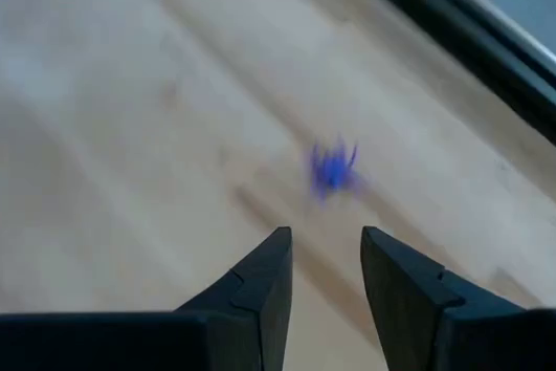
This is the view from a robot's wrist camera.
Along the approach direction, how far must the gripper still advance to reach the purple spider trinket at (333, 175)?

6.8 cm.

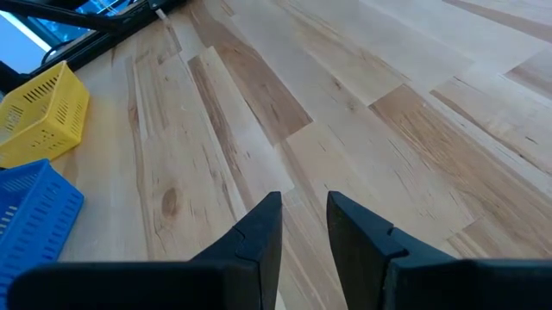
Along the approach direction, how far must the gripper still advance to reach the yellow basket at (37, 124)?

22.3 cm.

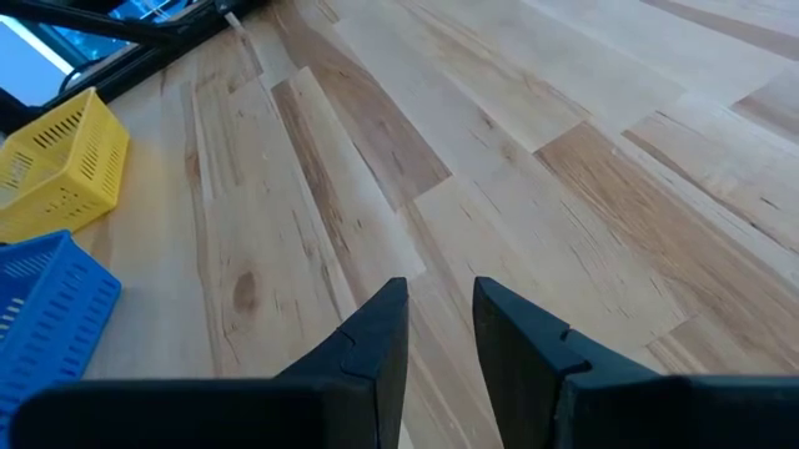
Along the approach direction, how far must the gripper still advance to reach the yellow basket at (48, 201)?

22.4 cm.

